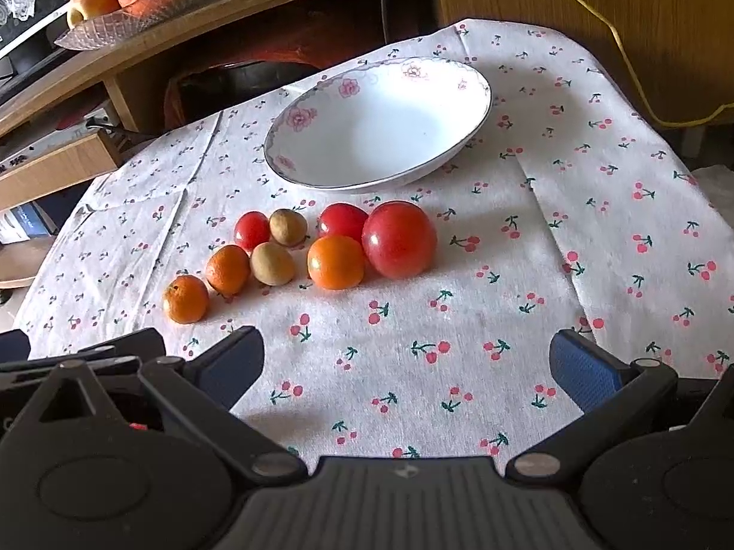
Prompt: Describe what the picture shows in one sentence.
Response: A gripper faces a table with a cherry-patterned cloth, where a group of red, orange and brown round produce sits in front of a white floral bowl.

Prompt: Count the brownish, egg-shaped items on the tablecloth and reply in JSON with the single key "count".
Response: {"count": 2}

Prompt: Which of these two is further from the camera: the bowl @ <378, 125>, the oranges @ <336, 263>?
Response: bowl

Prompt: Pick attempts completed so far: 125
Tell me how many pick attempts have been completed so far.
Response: So far, 125 pick attempts have been completed.

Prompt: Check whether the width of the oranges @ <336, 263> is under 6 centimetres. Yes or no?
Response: yes

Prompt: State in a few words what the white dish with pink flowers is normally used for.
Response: Holding or serving food.

